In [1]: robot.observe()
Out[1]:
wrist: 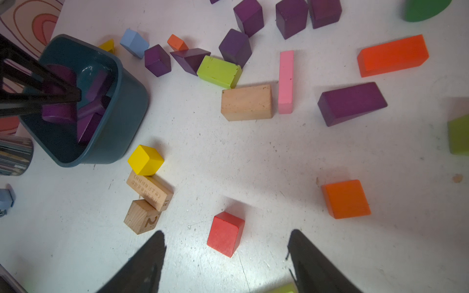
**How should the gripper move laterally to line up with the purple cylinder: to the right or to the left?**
Left

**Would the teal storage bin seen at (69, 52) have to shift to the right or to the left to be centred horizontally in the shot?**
Right

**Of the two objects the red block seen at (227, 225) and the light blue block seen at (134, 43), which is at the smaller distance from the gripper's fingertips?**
The red block

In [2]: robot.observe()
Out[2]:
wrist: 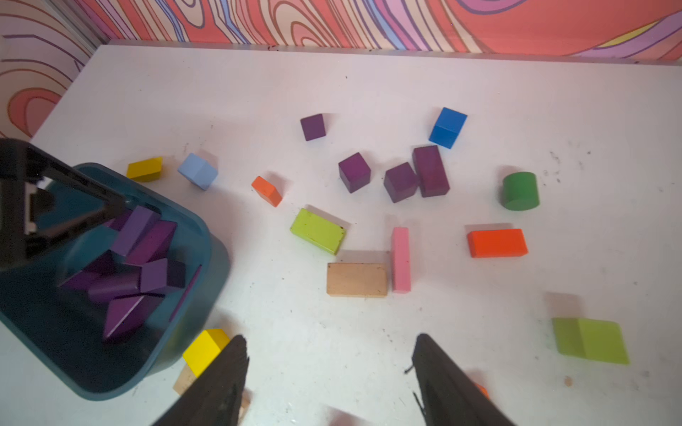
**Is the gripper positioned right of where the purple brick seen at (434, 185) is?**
No

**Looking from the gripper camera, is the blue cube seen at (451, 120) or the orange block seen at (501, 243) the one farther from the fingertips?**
The blue cube

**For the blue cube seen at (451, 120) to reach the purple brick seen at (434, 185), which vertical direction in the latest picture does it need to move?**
Down

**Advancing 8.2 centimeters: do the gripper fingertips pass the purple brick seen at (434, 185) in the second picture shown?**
No

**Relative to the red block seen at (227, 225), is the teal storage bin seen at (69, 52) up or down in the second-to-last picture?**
Up

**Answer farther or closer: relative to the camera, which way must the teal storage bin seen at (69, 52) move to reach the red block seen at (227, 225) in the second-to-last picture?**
Closer

